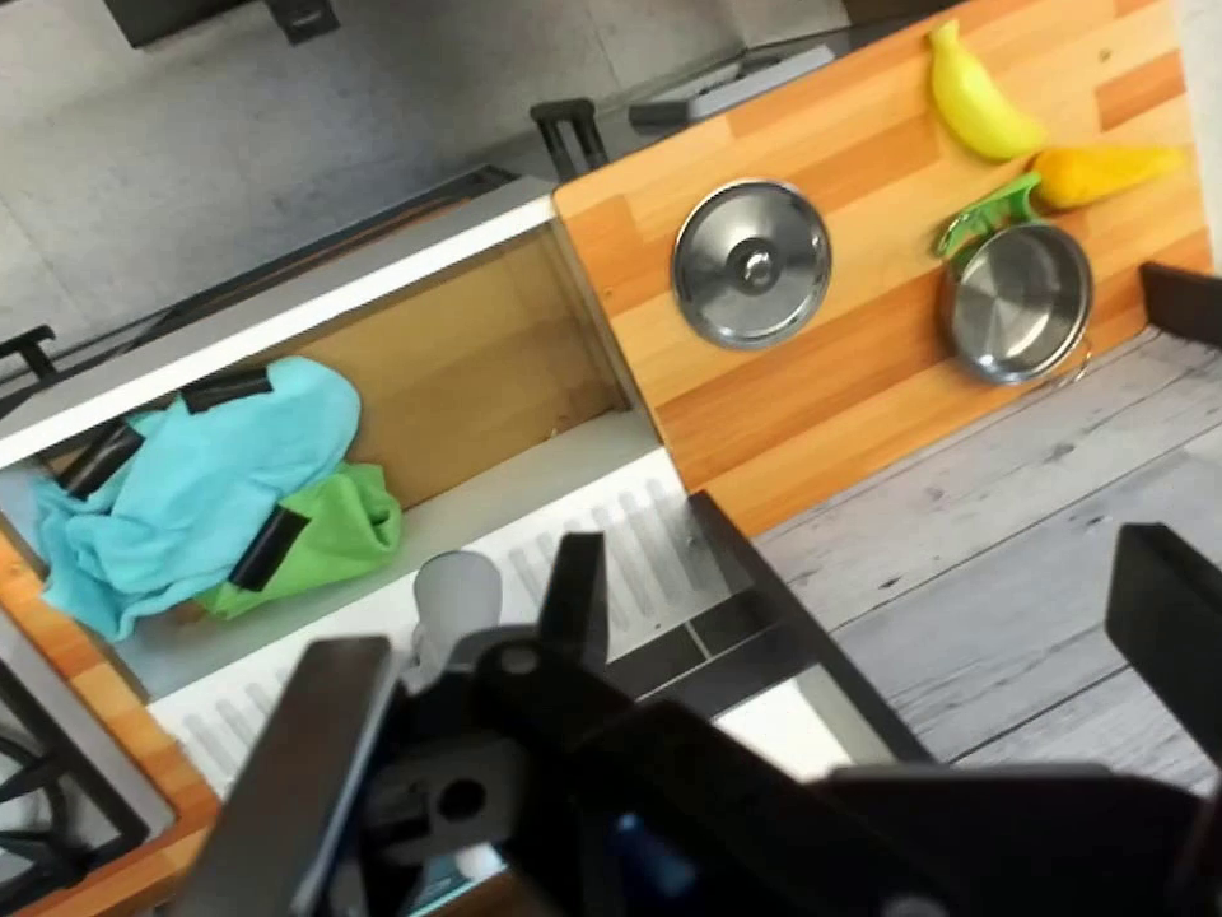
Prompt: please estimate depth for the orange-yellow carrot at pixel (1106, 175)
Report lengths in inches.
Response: 21 inches

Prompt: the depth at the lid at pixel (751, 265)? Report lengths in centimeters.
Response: 53 centimeters

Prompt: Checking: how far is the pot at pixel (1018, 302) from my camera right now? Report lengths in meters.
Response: 0.58 meters

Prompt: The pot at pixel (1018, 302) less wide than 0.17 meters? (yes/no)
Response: yes

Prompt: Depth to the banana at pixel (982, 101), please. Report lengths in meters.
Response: 0.52 meters

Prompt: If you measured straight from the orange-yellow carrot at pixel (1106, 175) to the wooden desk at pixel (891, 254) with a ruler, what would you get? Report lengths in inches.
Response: 5 inches

